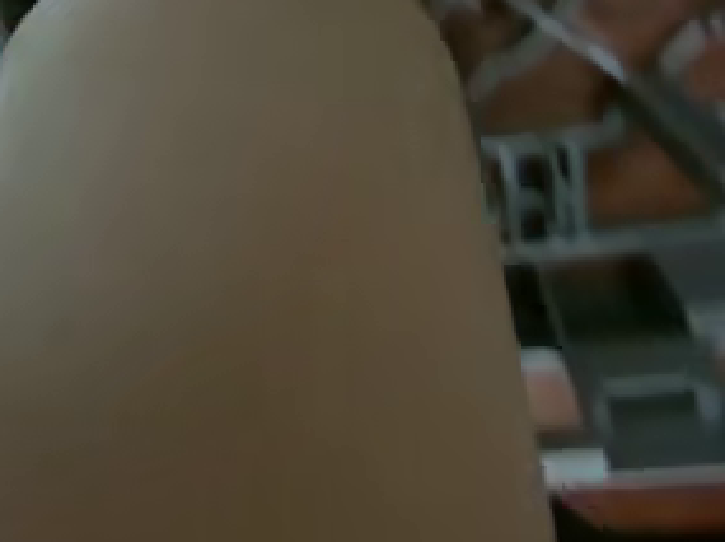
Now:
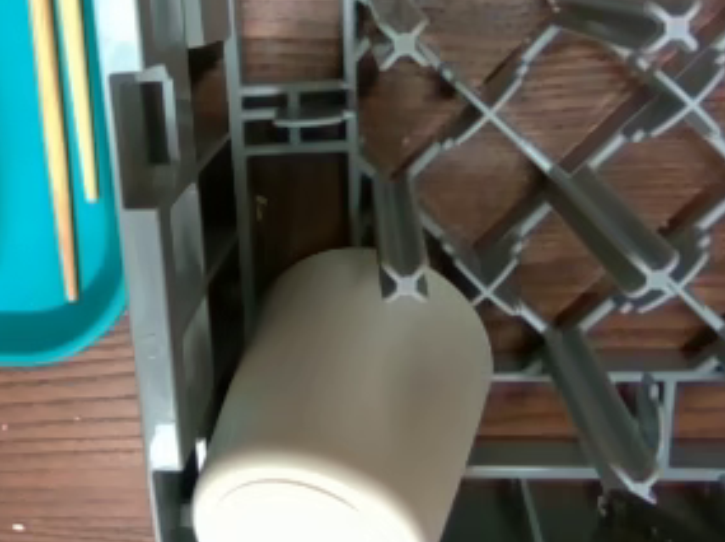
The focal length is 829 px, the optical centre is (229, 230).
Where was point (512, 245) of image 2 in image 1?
hidden
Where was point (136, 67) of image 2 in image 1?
out of view
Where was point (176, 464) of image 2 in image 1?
out of view
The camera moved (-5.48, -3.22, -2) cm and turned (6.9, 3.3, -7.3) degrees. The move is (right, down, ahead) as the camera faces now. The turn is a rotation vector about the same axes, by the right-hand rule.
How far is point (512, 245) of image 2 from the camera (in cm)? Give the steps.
Same point in image 1: hidden, so can't triangulate
Depth by eye: about 24.6 cm
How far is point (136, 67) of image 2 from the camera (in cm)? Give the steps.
Same point in image 1: out of view, so can't triangulate
Depth by eye: about 16.8 cm
